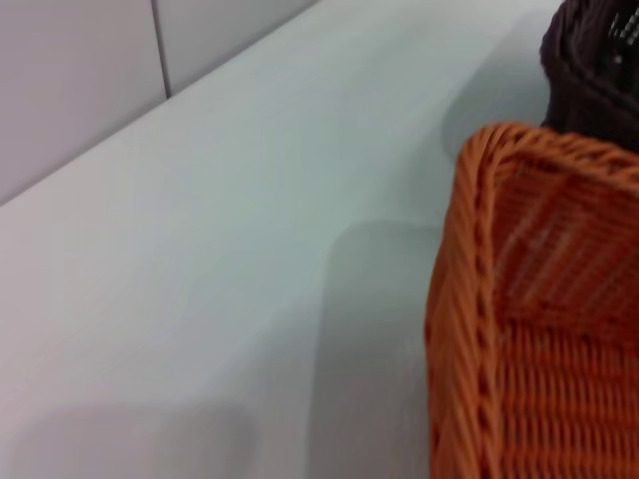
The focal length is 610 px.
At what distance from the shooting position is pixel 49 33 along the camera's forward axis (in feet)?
1.112

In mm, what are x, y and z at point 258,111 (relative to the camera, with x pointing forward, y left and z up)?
(444, 40, 96)

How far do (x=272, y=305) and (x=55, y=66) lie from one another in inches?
7.38

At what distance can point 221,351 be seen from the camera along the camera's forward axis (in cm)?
32.1

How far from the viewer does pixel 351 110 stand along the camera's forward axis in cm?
45.6

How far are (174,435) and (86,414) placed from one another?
46 millimetres

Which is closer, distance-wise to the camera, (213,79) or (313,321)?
(313,321)

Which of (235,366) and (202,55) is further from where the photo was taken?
(202,55)

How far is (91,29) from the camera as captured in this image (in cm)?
35.9

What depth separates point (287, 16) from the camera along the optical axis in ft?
1.648

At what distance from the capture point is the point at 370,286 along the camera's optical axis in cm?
35.2

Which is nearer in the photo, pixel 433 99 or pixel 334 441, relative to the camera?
pixel 334 441

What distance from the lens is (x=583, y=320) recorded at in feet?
1.105

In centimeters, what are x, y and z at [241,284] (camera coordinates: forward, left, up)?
(34.6, 4.1, -2.4)

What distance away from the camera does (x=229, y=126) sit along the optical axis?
0.432m

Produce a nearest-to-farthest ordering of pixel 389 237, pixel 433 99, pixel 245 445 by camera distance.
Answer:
pixel 245 445 < pixel 389 237 < pixel 433 99

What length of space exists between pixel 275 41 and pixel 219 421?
310mm

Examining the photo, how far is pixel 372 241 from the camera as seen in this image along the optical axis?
372 mm

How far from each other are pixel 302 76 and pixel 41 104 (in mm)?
193

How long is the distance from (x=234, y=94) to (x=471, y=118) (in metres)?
0.180

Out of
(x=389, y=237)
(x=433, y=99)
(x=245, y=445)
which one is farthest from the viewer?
(x=433, y=99)

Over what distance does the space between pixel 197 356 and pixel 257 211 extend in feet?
0.345

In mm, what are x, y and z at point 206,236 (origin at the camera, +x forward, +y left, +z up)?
(366, 64, 4)
